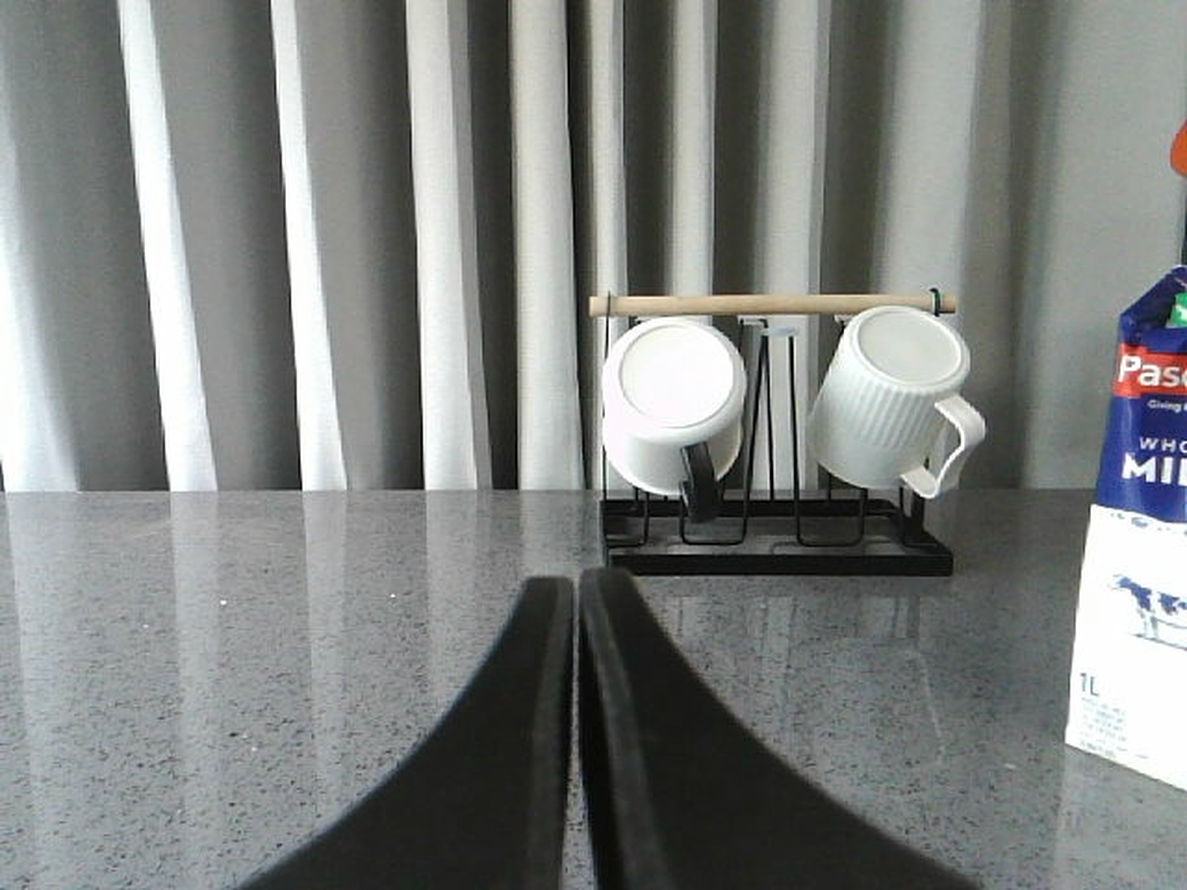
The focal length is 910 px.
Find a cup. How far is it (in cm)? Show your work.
Pixel: (887, 397)
Edges: (872, 486), (940, 319)
Apparent span = sqrt((940 - 872)^2 + (486 - 319)^2) = 180 px
Actual span ≈ 11.5 cm
Distance = focal length * actual span / apparent span = 910 * 11.5 / 180 = 58.1 cm
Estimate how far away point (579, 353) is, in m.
0.780
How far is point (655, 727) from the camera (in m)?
0.077
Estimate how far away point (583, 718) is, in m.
0.100
